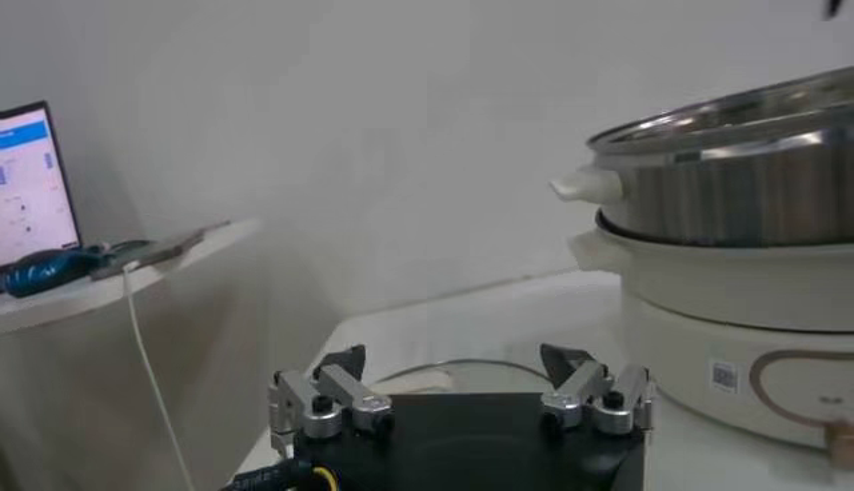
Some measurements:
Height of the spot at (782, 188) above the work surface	0.179 metres
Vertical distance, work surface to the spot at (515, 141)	0.219 metres
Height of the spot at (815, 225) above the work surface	0.157 metres
